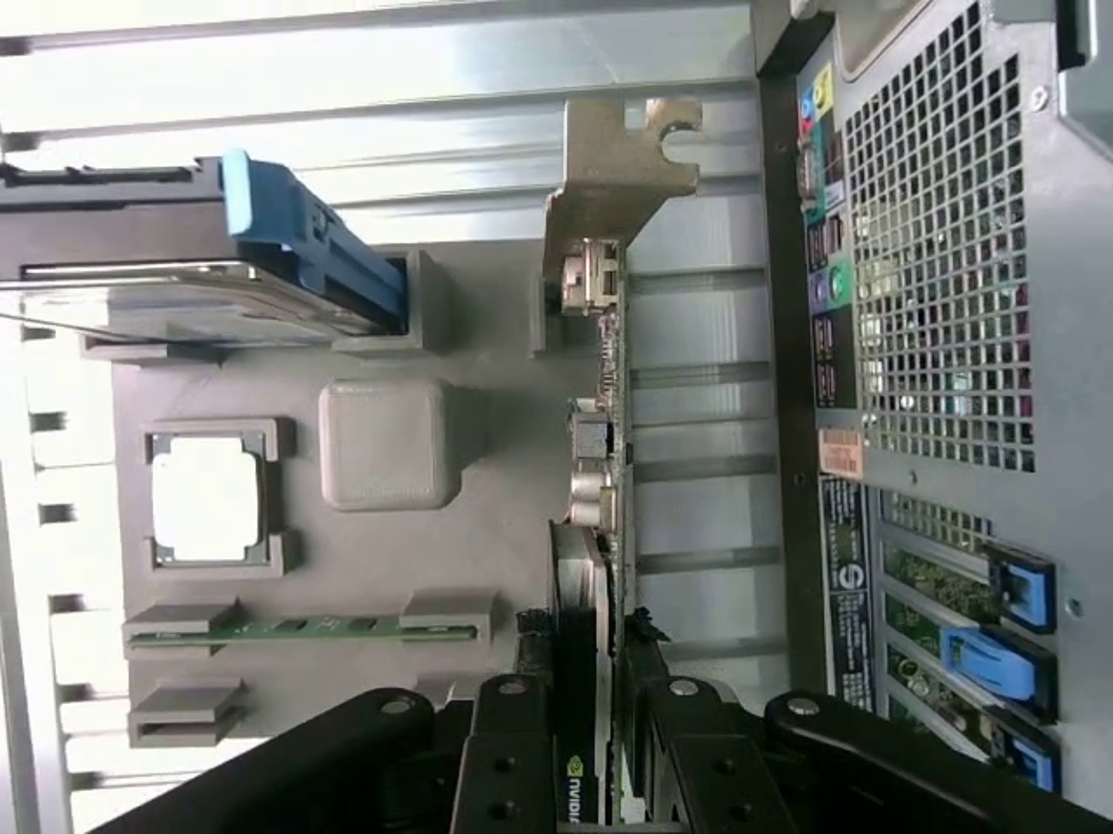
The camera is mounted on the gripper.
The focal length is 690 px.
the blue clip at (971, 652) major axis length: 24 millimetres.
